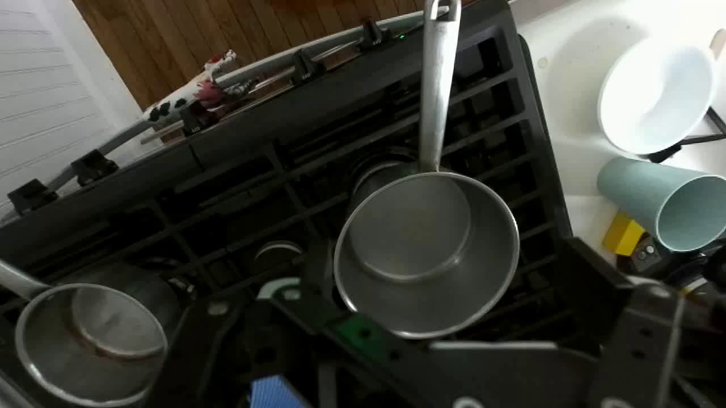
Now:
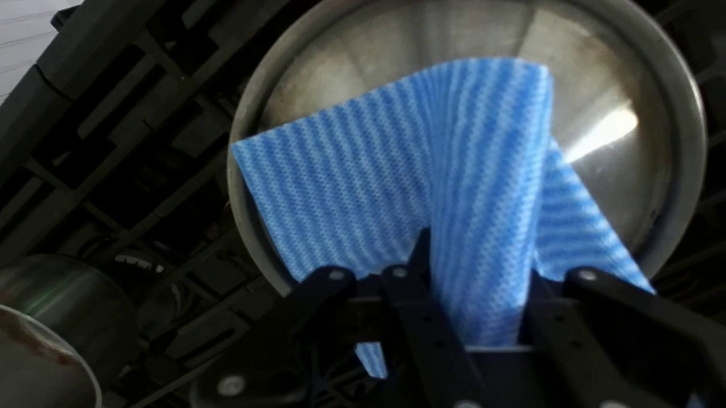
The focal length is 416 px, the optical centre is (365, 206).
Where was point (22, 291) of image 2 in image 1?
[134, 289]
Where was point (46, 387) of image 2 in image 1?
[92, 373]
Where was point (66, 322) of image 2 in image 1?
[161, 315]
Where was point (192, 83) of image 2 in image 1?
[288, 175]
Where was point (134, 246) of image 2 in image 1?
[199, 270]
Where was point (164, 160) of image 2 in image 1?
[243, 215]
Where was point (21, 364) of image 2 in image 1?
[74, 352]
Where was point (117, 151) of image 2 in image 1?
[221, 205]
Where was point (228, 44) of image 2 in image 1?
[316, 158]
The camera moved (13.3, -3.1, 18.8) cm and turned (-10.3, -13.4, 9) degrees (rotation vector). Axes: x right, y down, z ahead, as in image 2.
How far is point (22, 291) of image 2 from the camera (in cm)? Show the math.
Match in image 1: (134, 289)
Lens distortion: small
Without the rotation = (134, 289) rotated by (10.3, 13.4, -9) degrees = (260, 233)
Shift in x = 260 − 22 = 238 px
Pixels from centre = 260 − 365 = -105 px
Depth = (focal length × move right − pixels from centre × move ahead) / shift = (416 × 13.3 − (-105) × 18.8) / 238 = (5532.8 − (-1974)) / 238 = 7506.8 / 238 = 31.5 cm
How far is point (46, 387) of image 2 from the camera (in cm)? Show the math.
Match in image 1: (92, 373)
Lens distortion: small
Without the rotation = (92, 373) rotated by (10.3, 13.4, -9) degrees = (244, 306)
Shift in x = 244 − 46 = 198 px
Pixels from centre = 244 − 365 = -121 px
Depth = (focal length × move right − pixels from centre × move ahead) / shift = (416 × 13.3 − (-121) × 18.8) / 198 = (5532.8 − (-2274.8)) / 198 = 7807.6 / 198 = 39.4 cm
